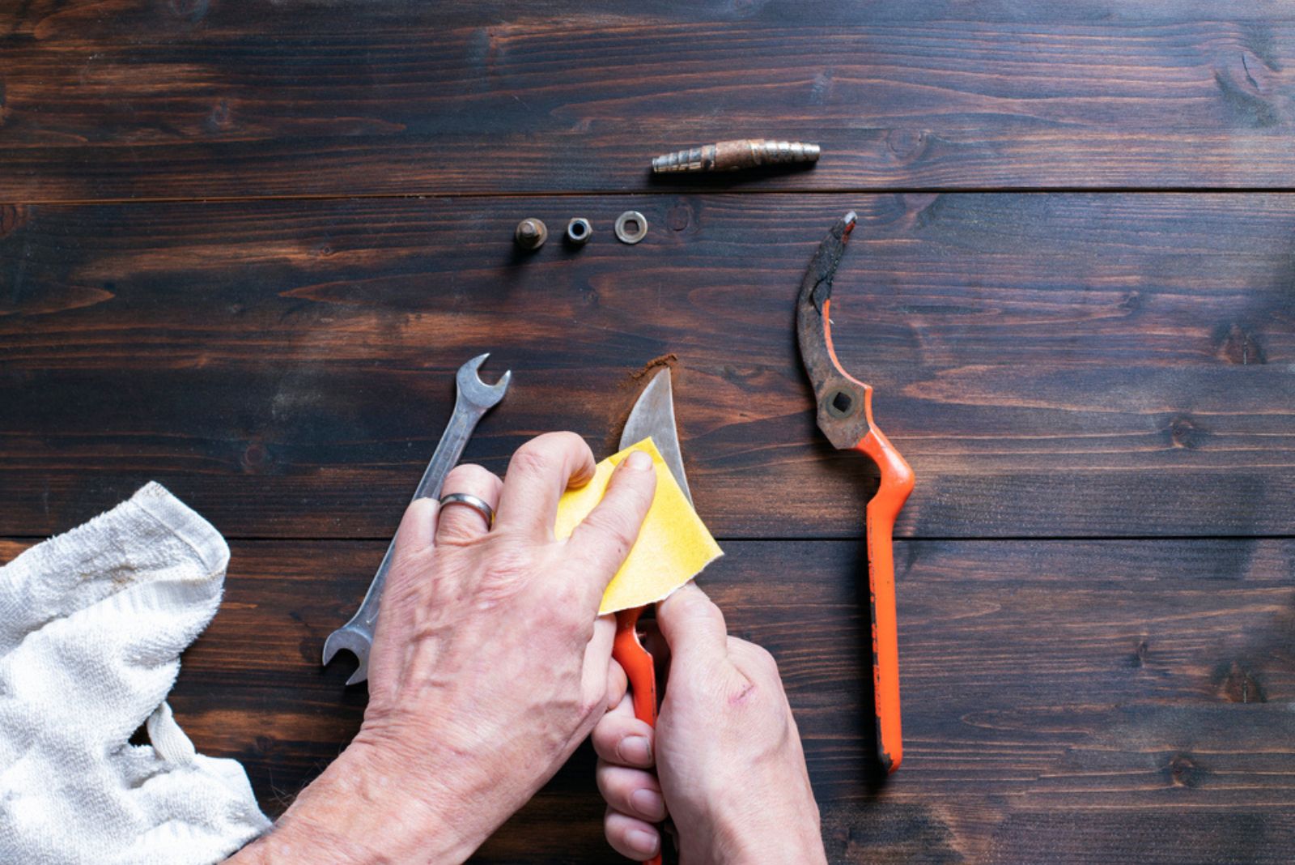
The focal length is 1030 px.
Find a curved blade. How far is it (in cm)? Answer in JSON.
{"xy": [820, 351], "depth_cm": 38.8}
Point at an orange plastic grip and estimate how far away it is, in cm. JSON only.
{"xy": [886, 588], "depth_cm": 37.5}
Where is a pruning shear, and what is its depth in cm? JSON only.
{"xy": [874, 445], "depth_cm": 38.0}
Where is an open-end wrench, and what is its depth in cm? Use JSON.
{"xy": [427, 488], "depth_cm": 39.1}
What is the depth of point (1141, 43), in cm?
40.7
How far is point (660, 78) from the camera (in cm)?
40.8
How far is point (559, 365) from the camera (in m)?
0.398
